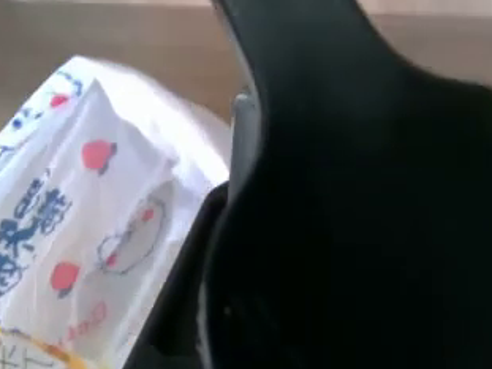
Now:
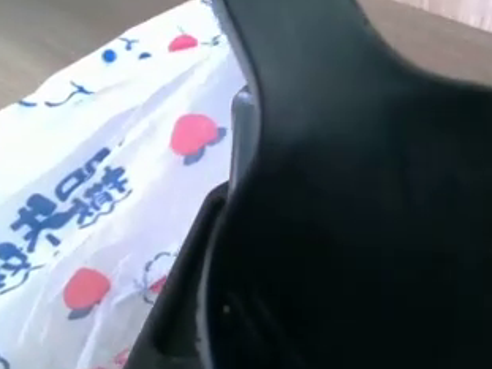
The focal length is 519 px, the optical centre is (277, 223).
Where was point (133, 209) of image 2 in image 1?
[78, 215]
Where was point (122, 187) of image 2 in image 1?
[63, 202]
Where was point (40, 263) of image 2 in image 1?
[26, 265]
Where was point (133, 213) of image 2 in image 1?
[79, 217]
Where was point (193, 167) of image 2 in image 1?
[106, 175]
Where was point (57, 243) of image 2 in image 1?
[32, 248]
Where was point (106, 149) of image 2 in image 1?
[37, 180]
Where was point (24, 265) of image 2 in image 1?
[15, 267]
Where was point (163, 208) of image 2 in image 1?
[96, 207]
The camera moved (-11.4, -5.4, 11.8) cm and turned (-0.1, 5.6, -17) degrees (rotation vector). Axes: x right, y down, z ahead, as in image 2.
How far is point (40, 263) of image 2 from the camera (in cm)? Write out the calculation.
In image 1: (26, 265)
Lens distortion: small
Without the rotation = (26, 265) rotated by (0.1, -5.6, 17) degrees = (-41, 179)
Shift in y = 179 − 263 = -84 px
Pixels from centre = 179 − 223 = -44 px
Depth = (focal length × move down − pixels from centre × move ahead) ÷ shift = (519 × (-5.4) − (-44) × 11.8) ÷ (-84) = (-2802.6 − (-519.2)) ÷ (-84) = -2283.4 ÷ (-84) = 27.2 cm
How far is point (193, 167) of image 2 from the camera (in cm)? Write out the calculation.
In image 1: (106, 175)
Lens distortion: small
Without the rotation = (106, 175) rotated by (0.1, -5.6, 17) degrees = (71, 115)
Shift in x = 71 − 193 = -122 px
Pixels from centre = 71 − 277 = -206 px
Depth = (focal length × move right − pixels from centre × move ahead) ÷ shift = (519 × (-11.4) − (-206) × 11.8) ÷ (-122) = (-5916.6 − (-2430.8)) ÷ (-122) = -3485.8 ÷ (-122) = 28.6 cm
